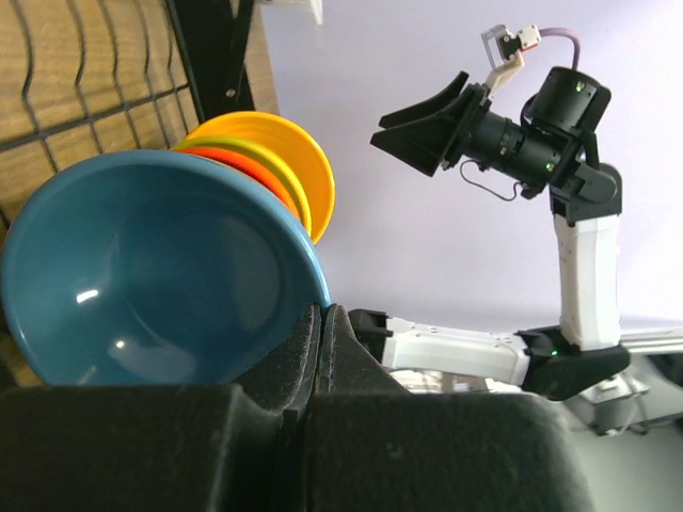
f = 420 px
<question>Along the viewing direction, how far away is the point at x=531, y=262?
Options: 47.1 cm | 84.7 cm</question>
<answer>84.7 cm</answer>
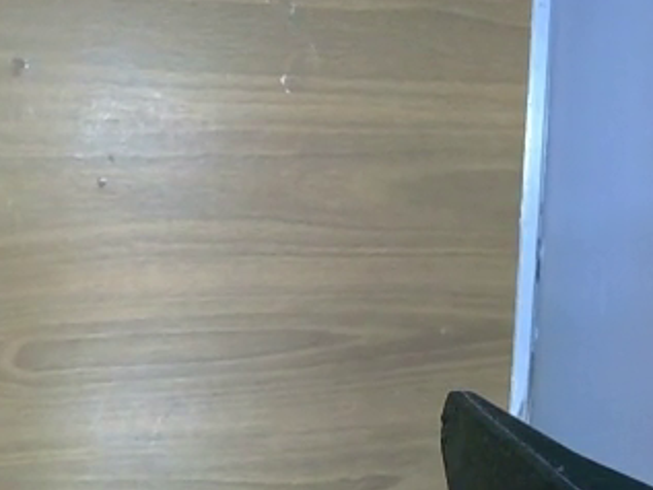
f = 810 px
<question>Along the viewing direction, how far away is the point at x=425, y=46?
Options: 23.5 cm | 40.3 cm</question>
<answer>40.3 cm</answer>
